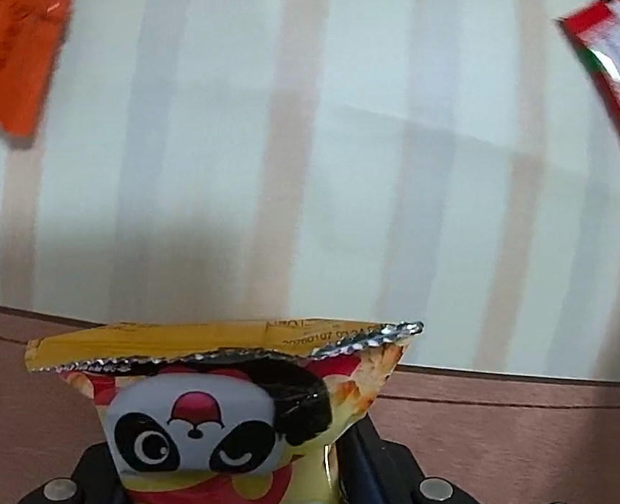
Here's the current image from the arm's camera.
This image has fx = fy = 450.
Query: How far does the panda bag seen at (233, 447) lie from the point of view of this shot? Answer in a sentence.
Result: Along the camera's viewing axis, the panda bag seen at (233, 447) is 73 mm out.
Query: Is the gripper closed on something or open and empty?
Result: The gripper is closed around a packet with a panda face on it.
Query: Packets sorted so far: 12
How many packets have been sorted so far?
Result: 12 packets
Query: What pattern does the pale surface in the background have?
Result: Faded tan and bluish-grey stripes
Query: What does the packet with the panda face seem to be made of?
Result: Shiny foil-lined plastic
